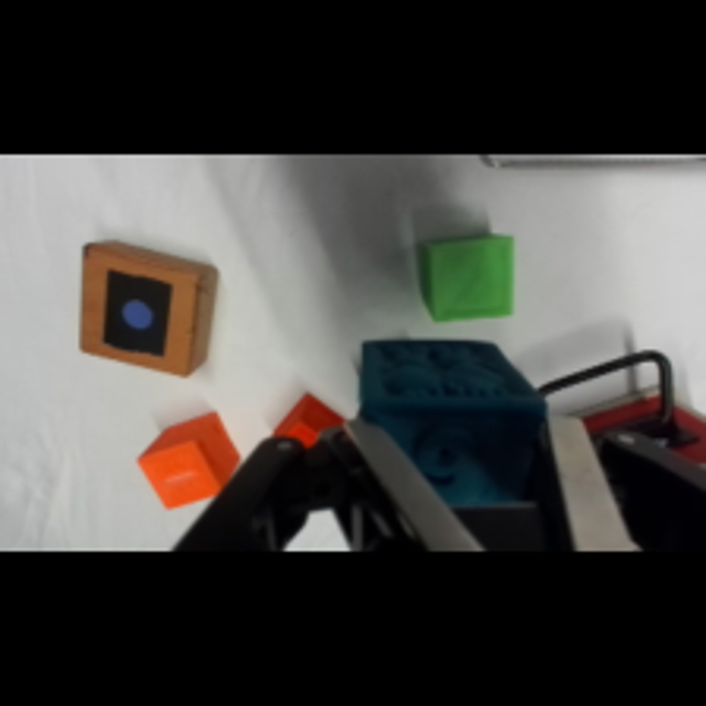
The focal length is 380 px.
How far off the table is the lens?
About 32.0 cm

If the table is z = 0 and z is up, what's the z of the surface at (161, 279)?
About 3.8 cm

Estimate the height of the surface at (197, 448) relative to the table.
About 4.7 cm

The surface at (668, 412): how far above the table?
About 5.0 cm

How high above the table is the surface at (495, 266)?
About 4.8 cm

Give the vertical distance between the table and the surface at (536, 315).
About 0.0 cm

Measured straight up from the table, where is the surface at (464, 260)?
About 4.8 cm

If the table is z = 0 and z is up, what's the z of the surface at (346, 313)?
About 0.0 cm

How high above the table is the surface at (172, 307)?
About 3.8 cm

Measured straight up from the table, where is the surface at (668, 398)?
About 4.9 cm

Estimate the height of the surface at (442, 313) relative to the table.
About 4.8 cm

